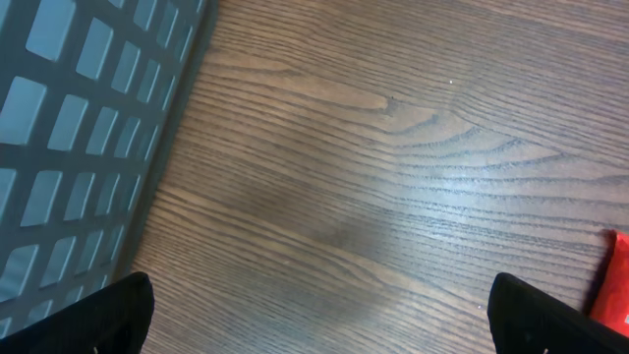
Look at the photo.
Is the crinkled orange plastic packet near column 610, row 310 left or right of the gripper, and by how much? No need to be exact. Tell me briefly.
Just about 19 cm to the right.
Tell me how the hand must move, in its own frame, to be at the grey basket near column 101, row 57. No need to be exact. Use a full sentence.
It's 10 cm to the left, 6 cm up and 9 cm forward in the gripper's frame.
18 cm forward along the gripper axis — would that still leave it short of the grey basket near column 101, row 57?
No
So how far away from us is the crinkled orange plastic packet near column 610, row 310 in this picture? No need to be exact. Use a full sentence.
The camera is 21 cm from the crinkled orange plastic packet near column 610, row 310.
